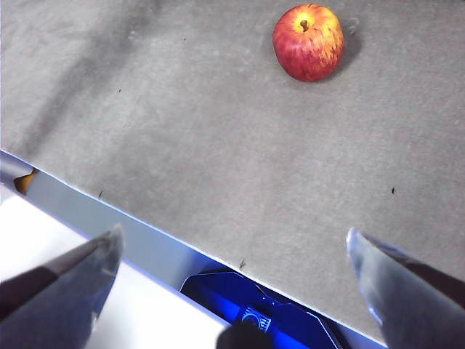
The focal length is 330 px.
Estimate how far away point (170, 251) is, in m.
1.245
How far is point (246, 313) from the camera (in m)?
0.947
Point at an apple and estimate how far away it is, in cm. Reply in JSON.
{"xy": [307, 34], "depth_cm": 32.5}
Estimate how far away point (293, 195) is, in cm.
34.1
